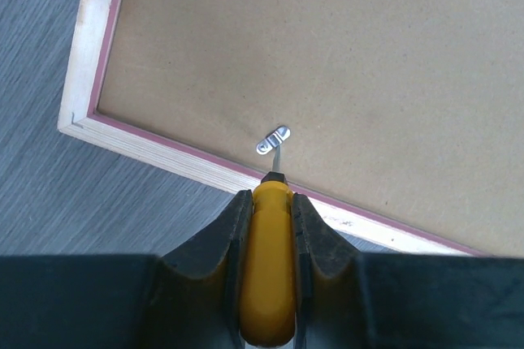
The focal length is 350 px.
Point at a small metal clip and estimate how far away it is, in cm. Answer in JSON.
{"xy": [279, 135], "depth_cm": 21.6}
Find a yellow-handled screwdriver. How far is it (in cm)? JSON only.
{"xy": [266, 297], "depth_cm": 8.6}
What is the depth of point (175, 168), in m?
0.219
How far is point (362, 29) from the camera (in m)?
0.191
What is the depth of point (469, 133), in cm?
21.1
